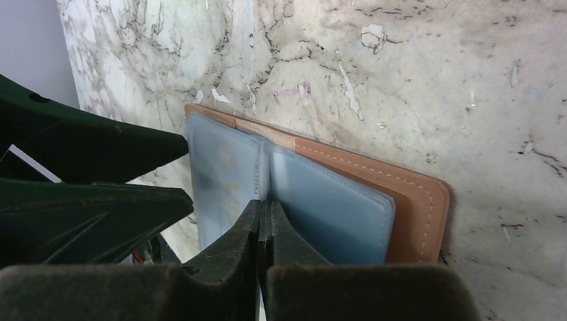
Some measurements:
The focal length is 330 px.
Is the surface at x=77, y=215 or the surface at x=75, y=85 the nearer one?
the surface at x=77, y=215
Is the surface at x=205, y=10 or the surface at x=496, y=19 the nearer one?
the surface at x=496, y=19
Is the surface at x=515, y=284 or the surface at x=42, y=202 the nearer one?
the surface at x=515, y=284
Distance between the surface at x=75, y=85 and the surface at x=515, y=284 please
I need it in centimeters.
63.2 cm
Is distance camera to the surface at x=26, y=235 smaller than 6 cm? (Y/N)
N
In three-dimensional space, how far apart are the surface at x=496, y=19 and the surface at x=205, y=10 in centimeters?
13.3 cm
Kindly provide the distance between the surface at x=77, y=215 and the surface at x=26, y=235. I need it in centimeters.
2.3 cm
